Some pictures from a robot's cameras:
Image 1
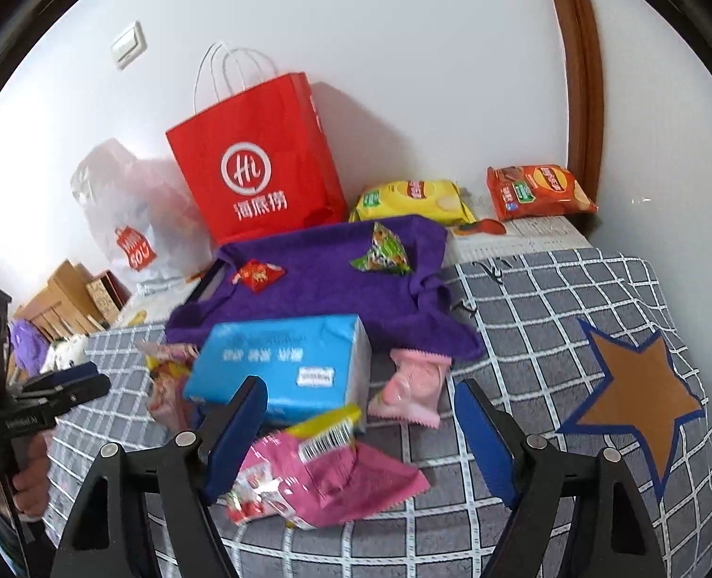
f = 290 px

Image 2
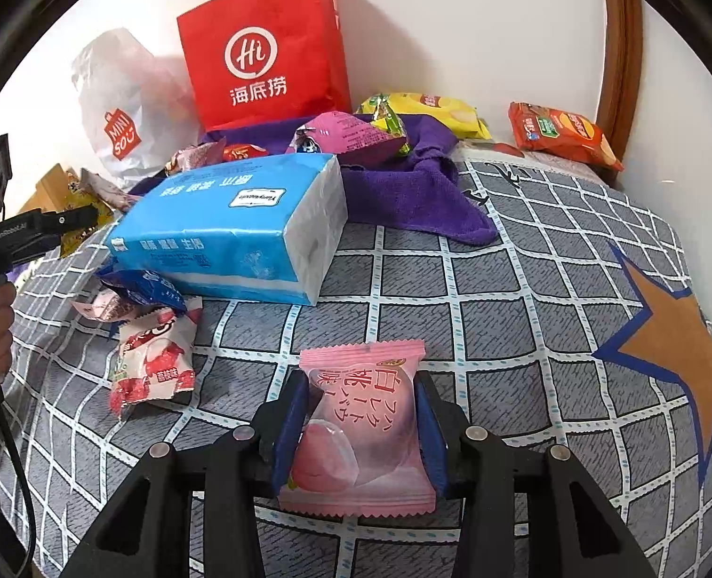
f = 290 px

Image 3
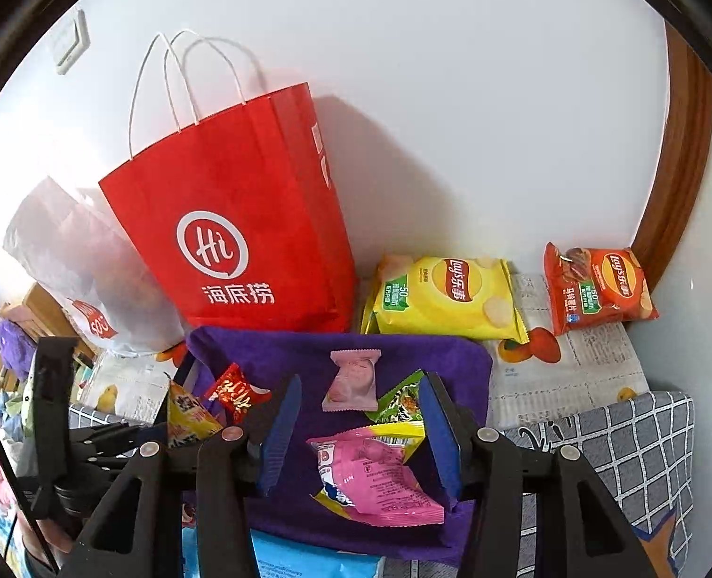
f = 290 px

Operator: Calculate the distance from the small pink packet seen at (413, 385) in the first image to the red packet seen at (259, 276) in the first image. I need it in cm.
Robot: About 27.1 cm
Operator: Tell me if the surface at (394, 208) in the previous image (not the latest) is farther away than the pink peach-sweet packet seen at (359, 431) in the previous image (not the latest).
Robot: Yes
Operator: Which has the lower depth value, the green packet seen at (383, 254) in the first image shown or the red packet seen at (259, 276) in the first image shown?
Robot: The green packet
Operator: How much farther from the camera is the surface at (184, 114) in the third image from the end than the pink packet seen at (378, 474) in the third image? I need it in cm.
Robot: 23.3 cm
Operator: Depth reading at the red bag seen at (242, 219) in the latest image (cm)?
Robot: About 23.1 cm
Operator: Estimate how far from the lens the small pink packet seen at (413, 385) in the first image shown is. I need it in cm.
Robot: About 21.2 cm
